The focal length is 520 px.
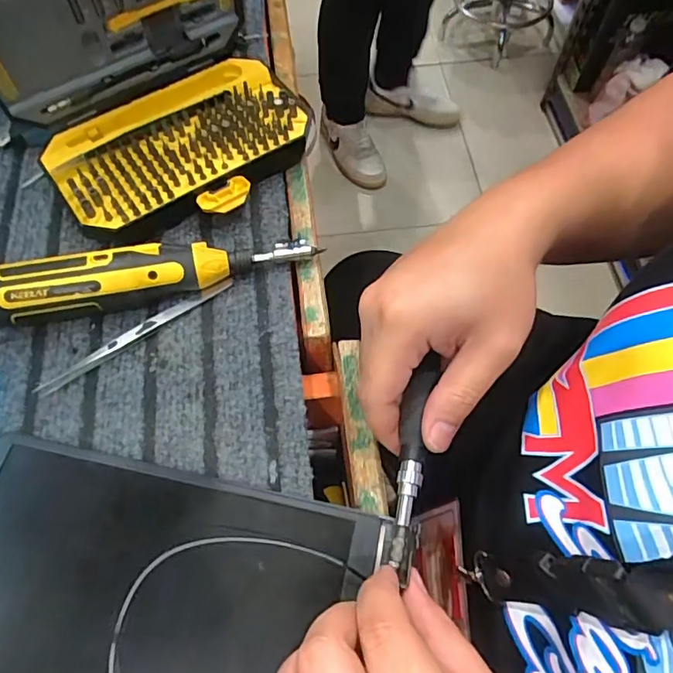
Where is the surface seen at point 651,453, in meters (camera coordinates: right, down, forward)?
(0.142, 0.053, 0.235)

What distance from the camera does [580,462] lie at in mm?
280

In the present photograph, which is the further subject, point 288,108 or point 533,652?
point 288,108

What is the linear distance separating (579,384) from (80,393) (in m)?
0.293

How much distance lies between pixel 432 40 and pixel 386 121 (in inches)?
16.93

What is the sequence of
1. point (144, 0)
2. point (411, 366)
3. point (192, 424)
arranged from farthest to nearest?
point (144, 0) > point (192, 424) > point (411, 366)

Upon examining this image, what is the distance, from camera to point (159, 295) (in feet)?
1.111

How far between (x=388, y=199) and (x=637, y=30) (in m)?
0.704

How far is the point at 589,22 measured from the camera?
1.358m

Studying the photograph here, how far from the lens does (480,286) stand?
0.878 feet

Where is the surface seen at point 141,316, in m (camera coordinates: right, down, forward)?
(-0.126, -0.013, 0.338)

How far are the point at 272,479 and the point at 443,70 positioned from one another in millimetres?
1597

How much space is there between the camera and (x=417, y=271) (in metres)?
0.274

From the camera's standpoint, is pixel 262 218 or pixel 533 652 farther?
pixel 262 218

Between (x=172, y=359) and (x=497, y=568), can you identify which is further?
(x=172, y=359)

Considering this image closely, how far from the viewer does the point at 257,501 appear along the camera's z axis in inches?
11.15

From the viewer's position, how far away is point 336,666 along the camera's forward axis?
7.78 inches

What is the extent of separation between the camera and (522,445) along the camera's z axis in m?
0.321

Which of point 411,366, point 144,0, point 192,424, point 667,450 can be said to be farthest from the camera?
point 144,0

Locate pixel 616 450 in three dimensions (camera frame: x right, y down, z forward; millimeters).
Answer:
(137, 56, 255)

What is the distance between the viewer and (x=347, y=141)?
54.20 inches

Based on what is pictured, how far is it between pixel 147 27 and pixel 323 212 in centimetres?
97.1

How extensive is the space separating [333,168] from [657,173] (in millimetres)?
1152
